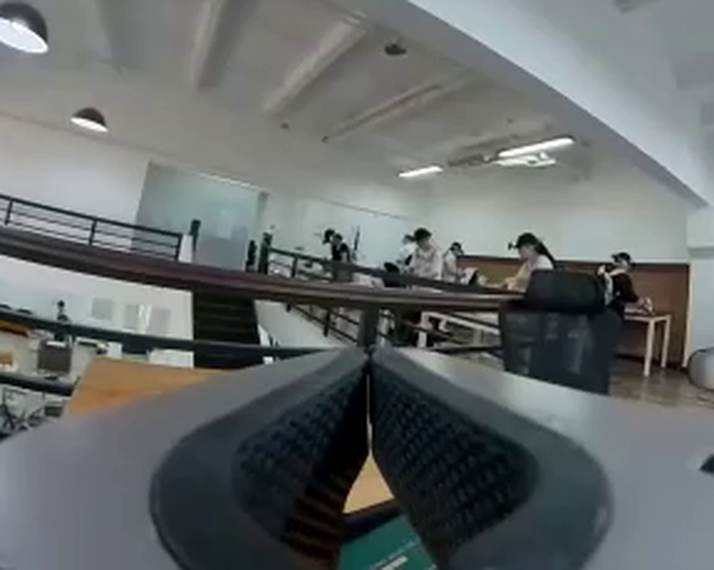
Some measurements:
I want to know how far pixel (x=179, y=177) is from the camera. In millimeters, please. It's about 5506mm away.
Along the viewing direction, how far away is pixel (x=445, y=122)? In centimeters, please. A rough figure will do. Estimated at 543cm.
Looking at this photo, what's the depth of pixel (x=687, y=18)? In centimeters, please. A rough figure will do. Estimated at 215cm.
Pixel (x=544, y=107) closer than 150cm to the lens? No
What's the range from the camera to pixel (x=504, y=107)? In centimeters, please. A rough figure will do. 454cm from the camera.
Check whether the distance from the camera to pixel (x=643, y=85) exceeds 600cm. No
